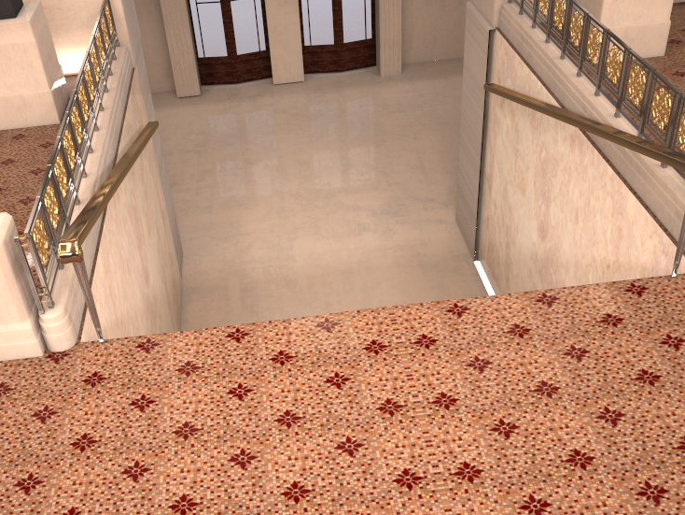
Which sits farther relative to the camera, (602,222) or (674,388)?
(602,222)

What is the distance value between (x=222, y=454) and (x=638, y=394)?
2.28 meters

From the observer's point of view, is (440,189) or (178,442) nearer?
(178,442)

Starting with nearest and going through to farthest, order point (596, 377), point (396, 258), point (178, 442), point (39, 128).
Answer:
point (178, 442) < point (596, 377) < point (39, 128) < point (396, 258)

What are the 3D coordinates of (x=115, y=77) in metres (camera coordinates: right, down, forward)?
(-2.25, -1.76, 8.35)

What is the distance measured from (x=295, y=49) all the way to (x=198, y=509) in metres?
13.6

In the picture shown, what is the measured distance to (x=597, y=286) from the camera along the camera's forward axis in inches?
211

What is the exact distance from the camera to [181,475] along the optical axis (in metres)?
4.13

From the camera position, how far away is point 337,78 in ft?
55.6

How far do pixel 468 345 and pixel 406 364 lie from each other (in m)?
0.41

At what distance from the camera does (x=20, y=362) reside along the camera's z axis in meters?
5.00

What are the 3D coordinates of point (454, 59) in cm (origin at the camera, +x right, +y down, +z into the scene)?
(223, -390, 1738)

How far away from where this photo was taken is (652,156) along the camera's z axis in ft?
18.0

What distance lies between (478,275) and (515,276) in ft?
4.47

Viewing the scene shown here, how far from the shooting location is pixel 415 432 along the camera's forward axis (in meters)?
4.33

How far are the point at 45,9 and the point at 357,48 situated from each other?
8.90m

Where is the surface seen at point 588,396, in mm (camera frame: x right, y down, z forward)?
(1341, 759, 4501)

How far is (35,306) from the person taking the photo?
16.7 ft

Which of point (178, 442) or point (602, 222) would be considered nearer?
point (178, 442)

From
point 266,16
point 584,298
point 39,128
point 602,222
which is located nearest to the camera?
point 584,298

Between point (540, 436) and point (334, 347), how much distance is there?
1.35 meters

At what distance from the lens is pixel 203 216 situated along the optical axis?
12584 millimetres

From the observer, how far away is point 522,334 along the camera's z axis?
499 cm
